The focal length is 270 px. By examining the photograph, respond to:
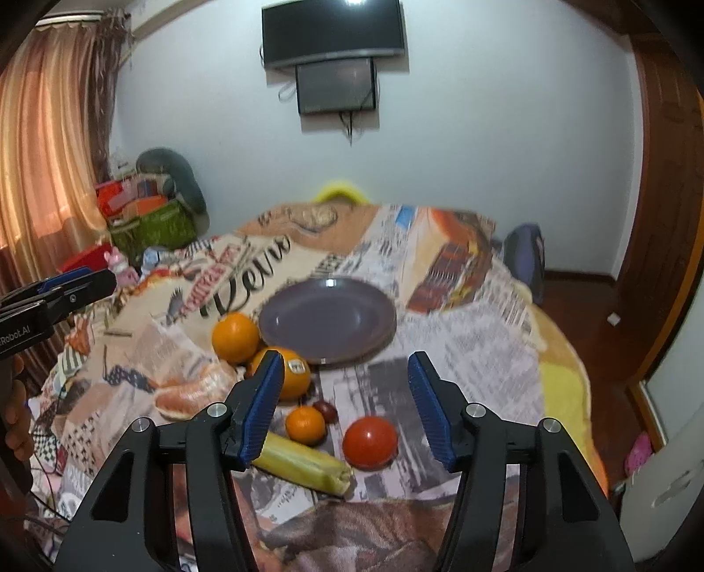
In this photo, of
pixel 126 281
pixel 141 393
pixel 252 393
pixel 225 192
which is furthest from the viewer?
pixel 225 192

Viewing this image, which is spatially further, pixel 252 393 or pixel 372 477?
pixel 372 477

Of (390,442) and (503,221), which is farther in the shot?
(503,221)

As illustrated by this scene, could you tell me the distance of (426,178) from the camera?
1320mm

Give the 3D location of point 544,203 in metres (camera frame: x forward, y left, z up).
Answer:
(1.240, -1.201, 0.527)

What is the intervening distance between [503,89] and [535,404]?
153.0 cm

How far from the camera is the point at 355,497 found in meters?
0.184

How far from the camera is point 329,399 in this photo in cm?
27.7

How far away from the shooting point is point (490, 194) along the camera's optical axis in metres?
1.294

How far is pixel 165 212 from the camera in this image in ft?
4.372

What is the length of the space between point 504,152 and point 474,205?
0.362 meters

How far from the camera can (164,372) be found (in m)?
0.298

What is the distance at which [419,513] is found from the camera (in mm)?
166

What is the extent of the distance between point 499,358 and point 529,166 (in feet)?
4.701

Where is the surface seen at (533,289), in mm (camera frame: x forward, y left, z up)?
(1196, -1014, 12)

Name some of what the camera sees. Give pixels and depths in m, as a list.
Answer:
- small tangerine (305, 425): 0.222 m
- red tomato (370, 442): 0.203 m
- grey-purple plate (328, 319): 0.393 m
- blue backpack (524, 260): 1.201 m
- patterned cloth (475, 335): 0.346 m

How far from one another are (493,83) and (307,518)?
1707 mm

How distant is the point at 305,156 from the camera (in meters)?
1.349
